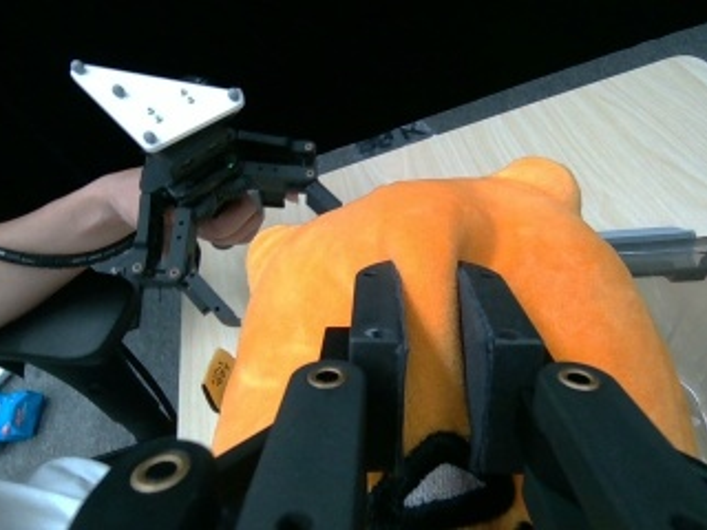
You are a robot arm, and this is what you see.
Q1. What distance separates pixel <85, 126> from the camera?
(A) 3200 millimetres
(B) 5310 millimetres
(C) 1162 millimetres
(D) 1928 millimetres
A1. (C) 1162 millimetres

Q2. Compare pixel <122, 294> with pixel <429, 365>: which one is closer to the camera?
(A) pixel <122, 294>
(B) pixel <429, 365>
A2. (B) pixel <429, 365>

Q3. Not the pixel distance, the real one: how far is pixel <429, 365> from pixel <160, 429>?
(A) 426 millimetres
(B) 640 millimetres
A3. (B) 640 millimetres

Q4. How far away does pixel <697, 316> sit from the point where this was shot?
(A) 276 millimetres
(B) 162 millimetres
A4. (A) 276 millimetres

Q5. Measure how far pixel <85, 126> and pixel <122, 294> are from each other.
(A) 1569 millimetres
(B) 2738 millimetres
(C) 899 millimetres
(D) 4777 millimetres
A5. (C) 899 millimetres

Q6. Which one's nearer, pixel <160, 429> or pixel <606, 146>?
(A) pixel <606, 146>
(B) pixel <160, 429>
A6. (A) pixel <606, 146>

